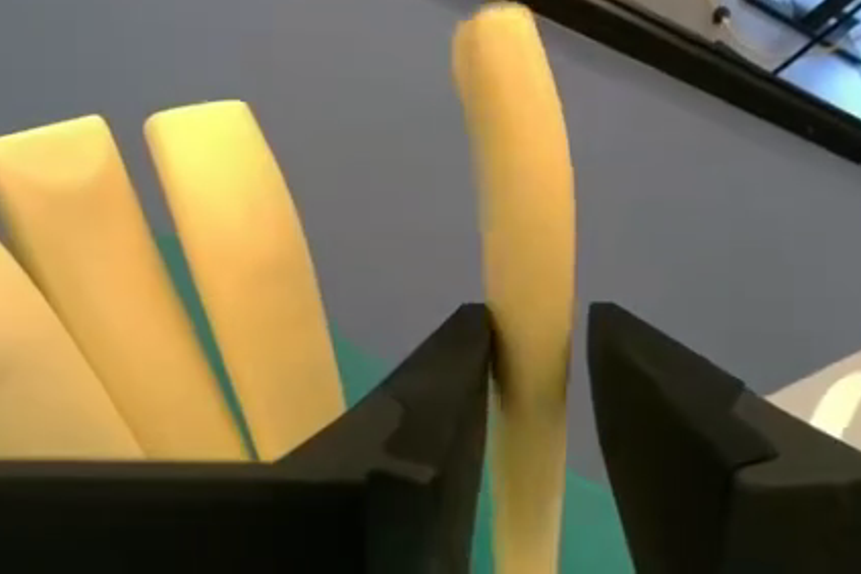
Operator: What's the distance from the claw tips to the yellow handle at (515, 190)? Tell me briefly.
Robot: Straight-line range from the fingertips to the yellow handle at (515, 190): 0.029 metres.
